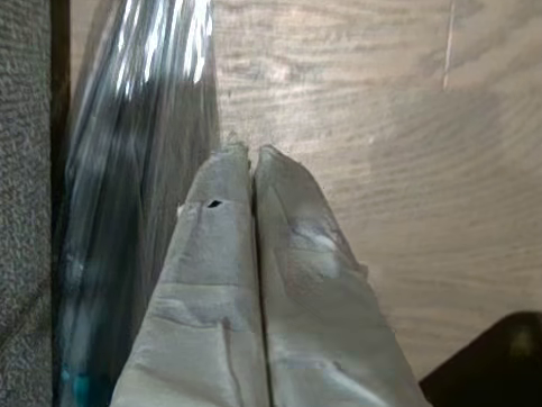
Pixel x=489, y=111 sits 54.1 centimetres from the camera.
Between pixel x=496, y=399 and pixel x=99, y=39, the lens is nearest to pixel x=99, y=39.
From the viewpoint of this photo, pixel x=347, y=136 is 53.4 centimetres away.
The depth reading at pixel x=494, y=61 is 53.4 centimetres.
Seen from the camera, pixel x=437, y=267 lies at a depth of 55.9 centimetres.
